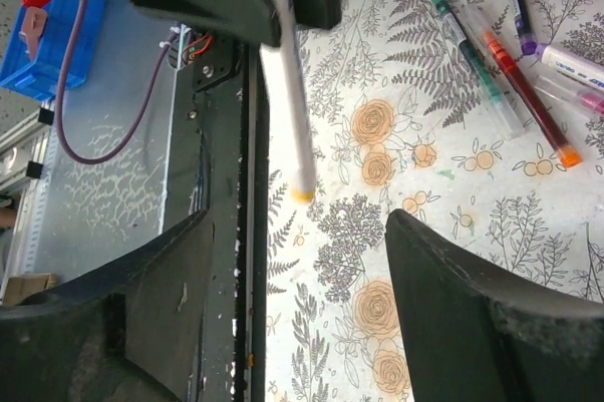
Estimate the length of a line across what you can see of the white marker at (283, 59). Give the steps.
Actual size ≈ 1.2 cm
Edge pixels: (262, 63), (299, 57)
Size in the image = √((299 − 262)² + (63 − 57)²) = 37 px
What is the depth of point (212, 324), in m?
0.408
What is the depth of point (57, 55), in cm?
72.6
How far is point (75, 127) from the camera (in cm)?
73.6
